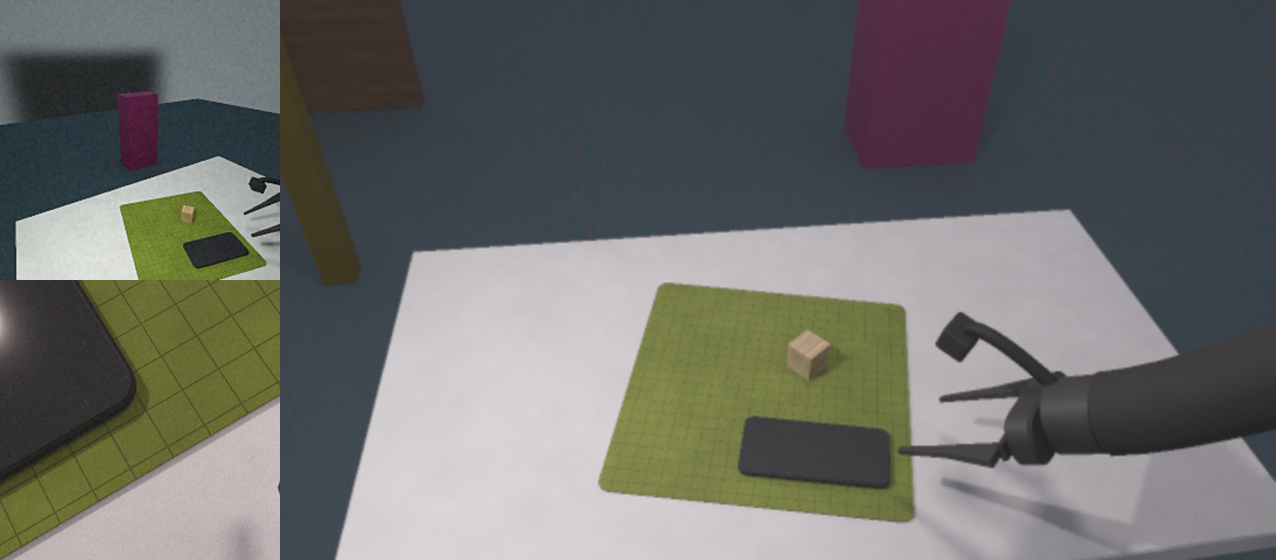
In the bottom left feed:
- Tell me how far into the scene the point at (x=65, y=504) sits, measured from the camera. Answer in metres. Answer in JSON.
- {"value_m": 0.142}
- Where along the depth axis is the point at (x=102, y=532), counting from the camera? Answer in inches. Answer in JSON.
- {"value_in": 5.6}
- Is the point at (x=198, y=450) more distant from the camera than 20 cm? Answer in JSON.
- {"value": false}
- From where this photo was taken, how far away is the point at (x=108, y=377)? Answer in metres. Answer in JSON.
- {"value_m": 0.143}
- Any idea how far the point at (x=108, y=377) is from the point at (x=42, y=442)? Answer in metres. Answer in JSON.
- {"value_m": 0.032}
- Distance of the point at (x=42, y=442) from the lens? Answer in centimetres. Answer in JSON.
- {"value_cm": 14.0}
